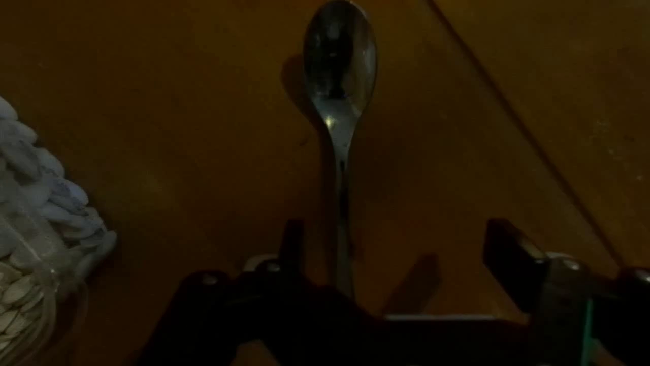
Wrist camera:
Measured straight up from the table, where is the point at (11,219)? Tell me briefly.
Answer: It's 3.0 cm up.
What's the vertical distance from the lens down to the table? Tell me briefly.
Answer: The camera is at 18.2 cm.
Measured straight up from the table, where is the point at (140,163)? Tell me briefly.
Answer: Its height is 0.0 cm.
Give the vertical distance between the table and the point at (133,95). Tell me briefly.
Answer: It's 0.0 cm up.
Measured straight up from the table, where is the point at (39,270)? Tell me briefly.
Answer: Its height is 3.0 cm.
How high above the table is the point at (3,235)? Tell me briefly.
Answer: Its height is 3.1 cm.
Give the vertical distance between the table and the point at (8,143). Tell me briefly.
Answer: Its height is 2.1 cm.
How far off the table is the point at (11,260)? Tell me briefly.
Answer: It's 3.2 cm up.
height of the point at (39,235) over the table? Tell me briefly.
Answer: It's 2.9 cm up.
